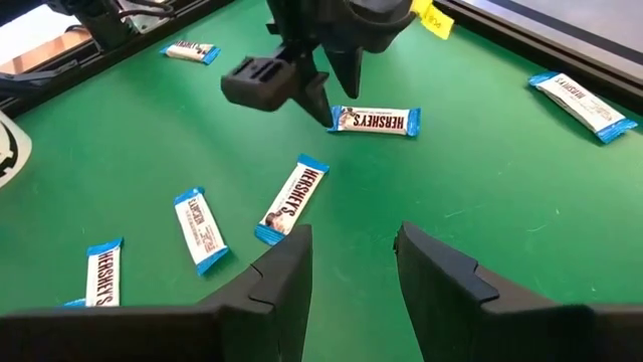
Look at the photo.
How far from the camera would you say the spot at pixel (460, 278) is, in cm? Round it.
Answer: That's 7 centimeters.
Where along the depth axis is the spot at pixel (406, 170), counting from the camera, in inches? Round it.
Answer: That's 12 inches.
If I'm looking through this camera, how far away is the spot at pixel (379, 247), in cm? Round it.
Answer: 28 centimeters, roughly.
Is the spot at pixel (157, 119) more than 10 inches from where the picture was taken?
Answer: Yes.
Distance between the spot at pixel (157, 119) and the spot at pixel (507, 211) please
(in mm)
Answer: The distance is about 406 millimeters.
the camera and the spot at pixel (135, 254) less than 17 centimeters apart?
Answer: No.
